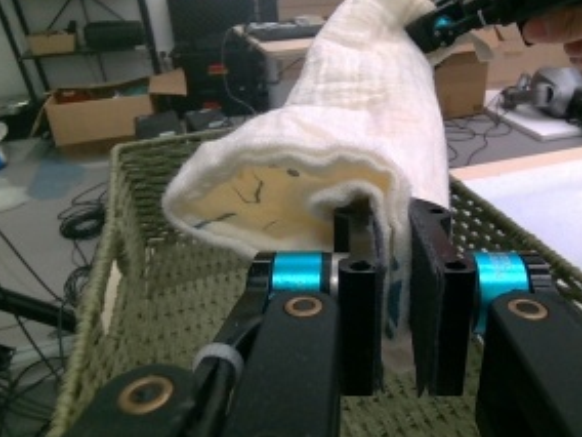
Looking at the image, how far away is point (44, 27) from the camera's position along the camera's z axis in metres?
2.78

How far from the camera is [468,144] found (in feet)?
7.50

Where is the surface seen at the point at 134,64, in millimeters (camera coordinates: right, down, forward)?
(-987, -983, 2961)

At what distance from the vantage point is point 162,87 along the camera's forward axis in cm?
257.5

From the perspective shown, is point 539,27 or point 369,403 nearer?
point 539,27

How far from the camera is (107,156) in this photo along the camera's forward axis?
8.330 feet

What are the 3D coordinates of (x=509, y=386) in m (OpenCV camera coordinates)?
(0.032, 0.025, 0.061)

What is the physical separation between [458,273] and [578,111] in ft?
9.16

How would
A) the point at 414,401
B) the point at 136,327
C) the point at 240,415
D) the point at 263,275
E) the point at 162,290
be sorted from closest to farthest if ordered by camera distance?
the point at 240,415
the point at 263,275
the point at 414,401
the point at 136,327
the point at 162,290

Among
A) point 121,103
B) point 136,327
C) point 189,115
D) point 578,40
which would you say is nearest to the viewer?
point 578,40

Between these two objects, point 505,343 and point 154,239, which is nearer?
point 505,343

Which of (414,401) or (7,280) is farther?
(7,280)

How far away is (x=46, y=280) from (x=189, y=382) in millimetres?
1796

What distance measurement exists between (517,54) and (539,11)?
3.09m

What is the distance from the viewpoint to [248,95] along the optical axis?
2782 mm

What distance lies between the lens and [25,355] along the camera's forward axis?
4.018 ft

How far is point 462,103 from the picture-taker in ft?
8.52

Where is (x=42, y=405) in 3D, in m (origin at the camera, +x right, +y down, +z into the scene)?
(-0.573, 0.434, 1.109)

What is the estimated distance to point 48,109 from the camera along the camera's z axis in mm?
2394

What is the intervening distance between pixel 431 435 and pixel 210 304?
215 mm

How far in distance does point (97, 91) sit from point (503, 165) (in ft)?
8.44

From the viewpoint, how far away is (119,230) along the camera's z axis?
13.21 inches

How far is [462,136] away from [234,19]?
164.6 cm
